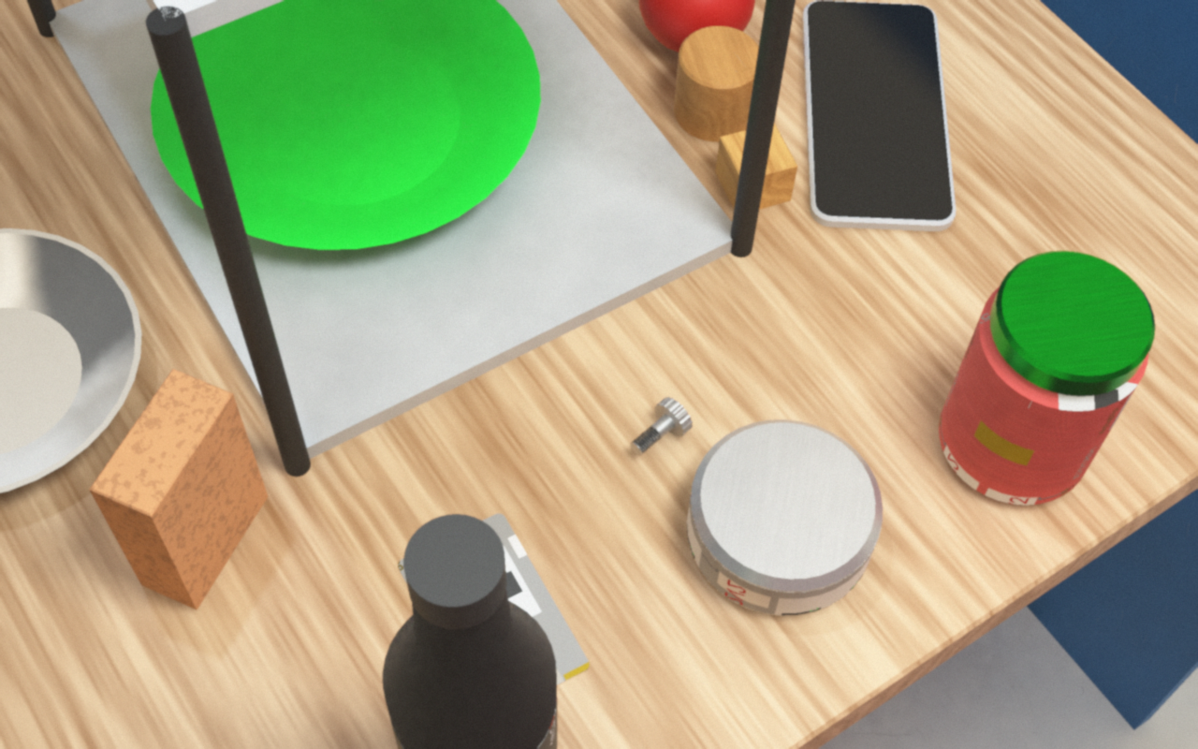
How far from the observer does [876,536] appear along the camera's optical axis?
0.700 m

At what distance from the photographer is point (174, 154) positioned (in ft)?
2.626

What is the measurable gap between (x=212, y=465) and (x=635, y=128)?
0.303m

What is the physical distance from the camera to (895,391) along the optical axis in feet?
2.547

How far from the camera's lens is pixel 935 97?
86.3 cm

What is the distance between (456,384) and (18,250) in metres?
0.226

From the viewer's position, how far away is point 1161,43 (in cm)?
105.4

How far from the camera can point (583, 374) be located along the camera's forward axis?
0.778 m

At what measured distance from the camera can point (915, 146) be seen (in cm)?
84.6

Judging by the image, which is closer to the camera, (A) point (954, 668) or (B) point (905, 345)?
(B) point (905, 345)

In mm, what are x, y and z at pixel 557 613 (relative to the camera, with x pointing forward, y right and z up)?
(712, -18, -106)

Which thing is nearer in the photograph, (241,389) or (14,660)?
(14,660)

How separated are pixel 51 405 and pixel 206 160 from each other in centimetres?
25.9

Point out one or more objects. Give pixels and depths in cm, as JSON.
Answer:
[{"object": "jar", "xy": [1045, 376], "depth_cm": 65.5}, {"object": "bolt", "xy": [665, 423], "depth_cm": 74.9}]

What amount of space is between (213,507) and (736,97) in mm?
339

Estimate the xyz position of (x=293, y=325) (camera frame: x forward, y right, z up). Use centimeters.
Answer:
(77.6, -14.8, 2.4)

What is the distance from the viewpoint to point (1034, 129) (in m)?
0.864

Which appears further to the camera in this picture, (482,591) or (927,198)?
(927,198)
